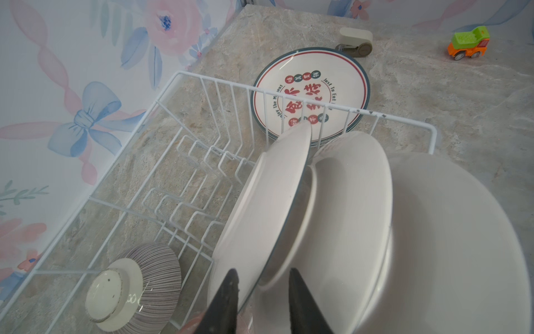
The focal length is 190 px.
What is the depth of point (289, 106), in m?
0.340
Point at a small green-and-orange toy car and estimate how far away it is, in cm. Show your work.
Pixel: (468, 43)
Edges: (465, 32), (472, 57)
Apparent size = sqrt((472 - 465)^2 + (57 - 32)^2) = 26 px
Physical size: about 4.0 cm
Distance from the camera = focal length * physical size / apparent size = 190 * 4.0 / 26 = 29.2 cm
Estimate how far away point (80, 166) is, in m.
0.372
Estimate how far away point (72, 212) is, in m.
0.386
